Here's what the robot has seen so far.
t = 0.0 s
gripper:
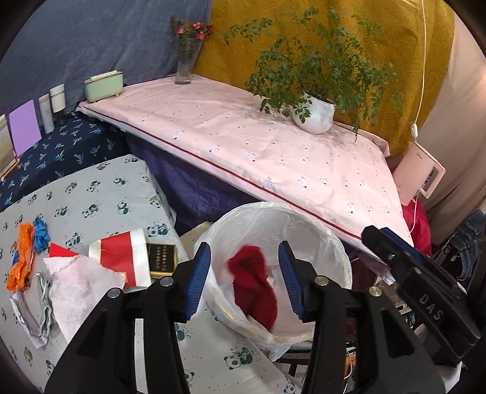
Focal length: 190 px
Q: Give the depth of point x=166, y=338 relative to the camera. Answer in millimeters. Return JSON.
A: {"result_mm": 46}
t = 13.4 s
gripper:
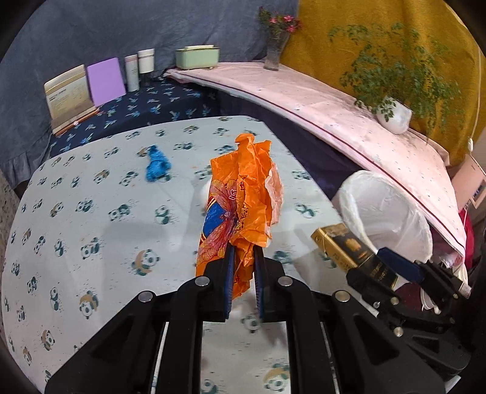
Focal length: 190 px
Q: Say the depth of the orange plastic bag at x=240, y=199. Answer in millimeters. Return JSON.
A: {"result_mm": 129}
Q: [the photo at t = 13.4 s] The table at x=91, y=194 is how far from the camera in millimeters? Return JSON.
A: {"result_mm": 243}
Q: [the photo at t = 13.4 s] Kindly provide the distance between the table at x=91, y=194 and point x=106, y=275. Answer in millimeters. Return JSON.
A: {"result_mm": 158}
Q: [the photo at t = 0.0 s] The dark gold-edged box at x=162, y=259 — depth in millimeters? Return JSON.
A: {"result_mm": 228}
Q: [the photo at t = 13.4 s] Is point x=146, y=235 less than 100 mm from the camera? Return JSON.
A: {"result": false}
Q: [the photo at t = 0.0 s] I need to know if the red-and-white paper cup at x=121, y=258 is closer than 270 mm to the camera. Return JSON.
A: {"result": true}
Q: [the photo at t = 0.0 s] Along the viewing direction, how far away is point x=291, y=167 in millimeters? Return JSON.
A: {"result_mm": 432}
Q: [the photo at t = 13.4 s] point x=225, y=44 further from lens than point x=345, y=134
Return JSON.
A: {"result": true}
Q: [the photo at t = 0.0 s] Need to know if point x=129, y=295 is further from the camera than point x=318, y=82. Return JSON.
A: {"result": false}
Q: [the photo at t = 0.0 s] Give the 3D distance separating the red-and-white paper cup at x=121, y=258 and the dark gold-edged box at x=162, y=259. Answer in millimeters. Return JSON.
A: {"result_mm": 58}
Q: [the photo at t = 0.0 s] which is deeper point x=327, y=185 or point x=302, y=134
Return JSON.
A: {"result": "point x=302, y=134"}
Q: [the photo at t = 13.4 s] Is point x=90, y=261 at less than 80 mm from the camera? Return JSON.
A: {"result": false}
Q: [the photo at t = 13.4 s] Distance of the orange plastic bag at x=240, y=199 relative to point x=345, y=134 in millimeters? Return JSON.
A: {"result_mm": 407}
